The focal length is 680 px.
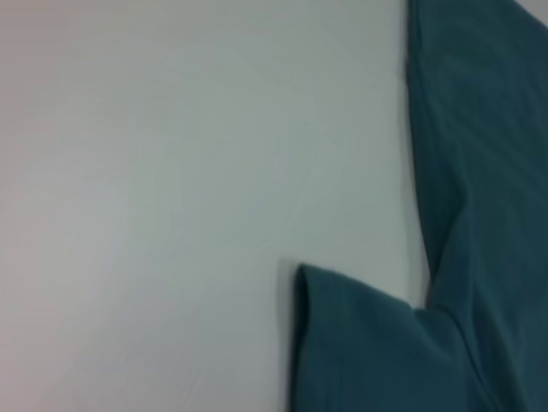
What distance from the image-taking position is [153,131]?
9.25 inches

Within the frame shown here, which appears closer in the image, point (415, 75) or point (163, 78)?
point (163, 78)

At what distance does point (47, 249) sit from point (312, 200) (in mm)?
122

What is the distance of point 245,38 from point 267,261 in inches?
4.49

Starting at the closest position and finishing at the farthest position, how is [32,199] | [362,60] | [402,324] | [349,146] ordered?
[32,199] → [402,324] → [349,146] → [362,60]

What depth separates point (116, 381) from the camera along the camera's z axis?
0.585 feet

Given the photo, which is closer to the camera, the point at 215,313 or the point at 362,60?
the point at 215,313

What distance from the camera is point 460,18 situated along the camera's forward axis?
1.666ft

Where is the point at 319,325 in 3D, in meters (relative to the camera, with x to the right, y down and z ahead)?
(0.016, 0.042, 0.241)

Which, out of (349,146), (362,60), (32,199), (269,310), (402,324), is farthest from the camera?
(362,60)

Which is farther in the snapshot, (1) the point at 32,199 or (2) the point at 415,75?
(2) the point at 415,75

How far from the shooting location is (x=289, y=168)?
279 mm

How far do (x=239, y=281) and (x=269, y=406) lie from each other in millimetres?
41

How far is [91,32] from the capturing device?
239mm

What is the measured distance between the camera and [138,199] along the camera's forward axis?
21.5 centimetres

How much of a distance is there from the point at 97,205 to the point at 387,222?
14.8 cm

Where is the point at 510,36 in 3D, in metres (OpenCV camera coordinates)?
(0.192, -0.138, 0.566)

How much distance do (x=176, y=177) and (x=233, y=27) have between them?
0.332 ft

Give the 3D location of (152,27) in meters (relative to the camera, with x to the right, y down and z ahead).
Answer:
(-0.047, -0.068, 0.264)

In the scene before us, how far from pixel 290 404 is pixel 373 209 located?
115 mm

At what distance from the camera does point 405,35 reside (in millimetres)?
434

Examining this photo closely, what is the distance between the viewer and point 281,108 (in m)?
0.297

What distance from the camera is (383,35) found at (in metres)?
0.410
